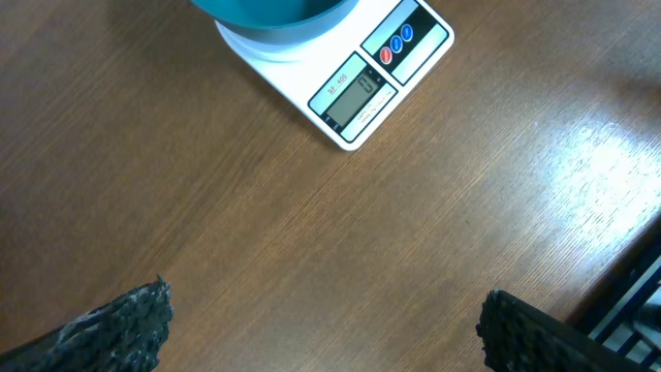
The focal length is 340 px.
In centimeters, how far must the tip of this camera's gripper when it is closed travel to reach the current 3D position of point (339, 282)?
23.1

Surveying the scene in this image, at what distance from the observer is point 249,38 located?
10.82 inches

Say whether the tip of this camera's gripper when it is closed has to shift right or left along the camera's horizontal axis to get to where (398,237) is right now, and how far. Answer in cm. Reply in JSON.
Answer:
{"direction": "right", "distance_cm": 6.4}

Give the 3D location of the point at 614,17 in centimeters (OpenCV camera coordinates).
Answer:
(27.5, -16.5, 32.3)

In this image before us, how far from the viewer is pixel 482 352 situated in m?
0.310

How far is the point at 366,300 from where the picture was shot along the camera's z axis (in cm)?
31.7

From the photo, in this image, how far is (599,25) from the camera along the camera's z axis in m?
0.323

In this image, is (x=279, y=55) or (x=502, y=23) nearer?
(x=279, y=55)

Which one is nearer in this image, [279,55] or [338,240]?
[279,55]

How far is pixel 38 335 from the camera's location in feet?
1.075

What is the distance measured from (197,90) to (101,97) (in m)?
0.101

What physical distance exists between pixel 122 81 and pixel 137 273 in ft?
0.639

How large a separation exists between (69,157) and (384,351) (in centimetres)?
36.7

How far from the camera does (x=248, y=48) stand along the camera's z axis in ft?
0.983

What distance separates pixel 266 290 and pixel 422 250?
154mm

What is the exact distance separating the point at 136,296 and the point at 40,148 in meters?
0.365

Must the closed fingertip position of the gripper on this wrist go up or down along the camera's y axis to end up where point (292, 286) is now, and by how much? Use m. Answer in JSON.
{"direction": "down", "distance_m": 0.062}

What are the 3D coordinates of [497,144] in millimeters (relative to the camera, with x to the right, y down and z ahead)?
(159, -41, 321)

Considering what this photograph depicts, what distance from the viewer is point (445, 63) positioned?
0.327 meters

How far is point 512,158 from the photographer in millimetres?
319

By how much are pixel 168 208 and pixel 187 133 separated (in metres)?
0.076

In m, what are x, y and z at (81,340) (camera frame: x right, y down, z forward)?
(-0.047, 0.029, 0.063)

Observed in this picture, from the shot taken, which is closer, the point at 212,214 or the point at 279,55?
the point at 279,55

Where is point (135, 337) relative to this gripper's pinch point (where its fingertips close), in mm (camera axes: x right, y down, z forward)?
(-46, 2, -16)

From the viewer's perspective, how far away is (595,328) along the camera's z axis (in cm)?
29.8
